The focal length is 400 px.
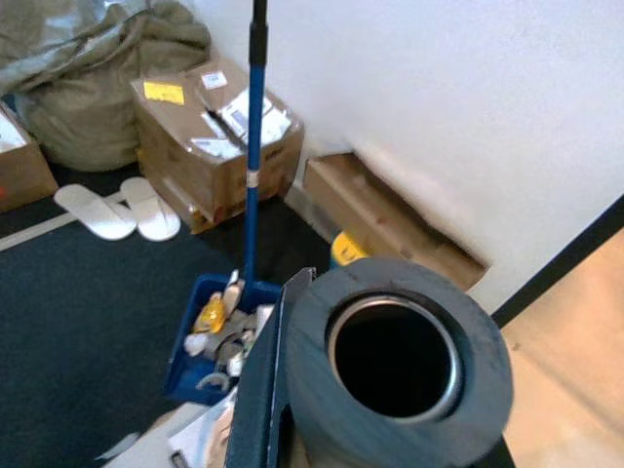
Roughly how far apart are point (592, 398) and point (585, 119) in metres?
0.809

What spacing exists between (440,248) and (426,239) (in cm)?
3.2

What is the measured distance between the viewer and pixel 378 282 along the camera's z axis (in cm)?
6.9

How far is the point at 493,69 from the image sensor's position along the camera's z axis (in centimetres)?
64.9

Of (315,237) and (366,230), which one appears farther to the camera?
(315,237)

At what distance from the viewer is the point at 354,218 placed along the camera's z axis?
836 millimetres

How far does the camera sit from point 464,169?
777 millimetres

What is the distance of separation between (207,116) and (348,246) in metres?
0.514

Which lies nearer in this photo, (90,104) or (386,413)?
(386,413)

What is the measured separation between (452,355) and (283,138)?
0.988m

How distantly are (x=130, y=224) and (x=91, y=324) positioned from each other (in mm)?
295

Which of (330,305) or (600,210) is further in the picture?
(600,210)

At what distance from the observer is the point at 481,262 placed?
81.7cm

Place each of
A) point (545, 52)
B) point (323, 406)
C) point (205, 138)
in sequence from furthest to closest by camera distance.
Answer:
point (205, 138), point (545, 52), point (323, 406)

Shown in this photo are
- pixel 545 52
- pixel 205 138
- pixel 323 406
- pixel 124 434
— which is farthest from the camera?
pixel 205 138

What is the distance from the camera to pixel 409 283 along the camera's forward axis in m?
0.068

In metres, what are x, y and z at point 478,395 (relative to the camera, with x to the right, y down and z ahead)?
(0.029, 0.029, 0.069)

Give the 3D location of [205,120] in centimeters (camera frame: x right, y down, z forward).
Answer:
(-27.7, -27.9, 102.3)

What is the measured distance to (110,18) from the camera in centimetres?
97.5

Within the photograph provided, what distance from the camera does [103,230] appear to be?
3.504 ft

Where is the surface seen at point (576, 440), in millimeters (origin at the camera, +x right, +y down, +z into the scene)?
(634, 510, 951)

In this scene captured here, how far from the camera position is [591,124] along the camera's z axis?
0.589 metres

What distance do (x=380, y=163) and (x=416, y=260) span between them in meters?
0.273
